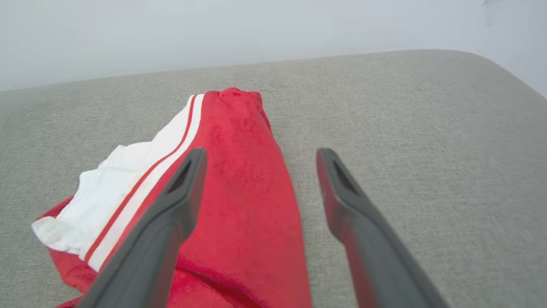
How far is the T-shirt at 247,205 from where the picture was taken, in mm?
Around 191 millimeters.
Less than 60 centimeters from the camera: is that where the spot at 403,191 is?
Yes.
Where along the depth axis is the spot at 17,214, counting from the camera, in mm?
Around 244 millimeters.
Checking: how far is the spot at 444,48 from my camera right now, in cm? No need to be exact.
Around 60 centimeters.
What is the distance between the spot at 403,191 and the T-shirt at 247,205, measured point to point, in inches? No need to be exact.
Around 5 inches.
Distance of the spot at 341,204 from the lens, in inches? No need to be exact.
Around 3 inches.
